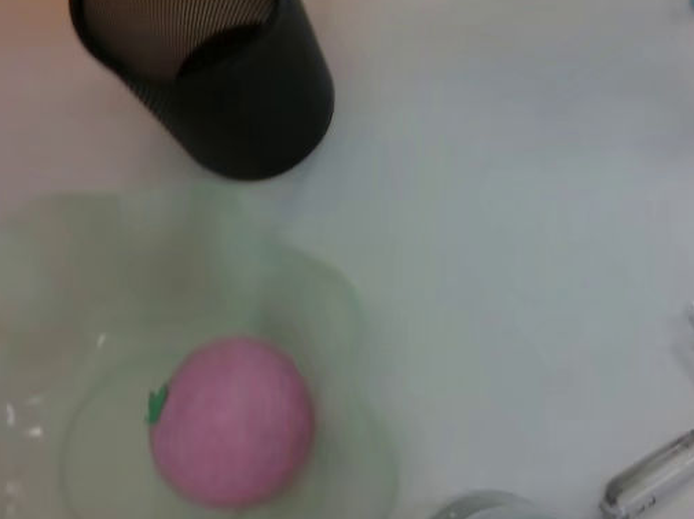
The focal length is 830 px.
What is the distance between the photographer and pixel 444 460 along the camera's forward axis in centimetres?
35.3

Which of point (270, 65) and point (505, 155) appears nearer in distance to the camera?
point (270, 65)

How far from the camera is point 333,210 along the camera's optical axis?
1.283ft

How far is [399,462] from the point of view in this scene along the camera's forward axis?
1.169 feet

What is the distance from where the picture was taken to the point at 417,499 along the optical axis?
0.35m

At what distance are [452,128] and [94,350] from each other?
7.68 inches

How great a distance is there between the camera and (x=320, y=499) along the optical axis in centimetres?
35.6

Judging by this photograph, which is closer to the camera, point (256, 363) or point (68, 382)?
point (256, 363)

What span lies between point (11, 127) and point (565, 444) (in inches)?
12.16

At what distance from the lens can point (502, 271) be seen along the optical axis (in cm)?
37.0

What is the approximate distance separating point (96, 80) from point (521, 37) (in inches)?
8.33

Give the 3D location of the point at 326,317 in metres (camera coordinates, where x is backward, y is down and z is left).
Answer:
(-0.341, 0.024, 0.008)

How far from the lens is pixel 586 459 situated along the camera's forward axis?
0.34 meters

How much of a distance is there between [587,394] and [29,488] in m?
0.25

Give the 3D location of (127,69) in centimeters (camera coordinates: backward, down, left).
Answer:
(-31.5, -7.0, 8.1)

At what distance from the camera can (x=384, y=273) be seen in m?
0.38

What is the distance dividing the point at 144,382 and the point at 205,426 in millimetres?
79

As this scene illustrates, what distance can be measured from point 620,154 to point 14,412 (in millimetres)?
297

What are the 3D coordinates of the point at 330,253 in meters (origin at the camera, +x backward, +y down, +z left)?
(-0.386, -0.003, 0.008)

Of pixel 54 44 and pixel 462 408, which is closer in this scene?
pixel 462 408

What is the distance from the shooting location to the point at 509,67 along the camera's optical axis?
0.39 m
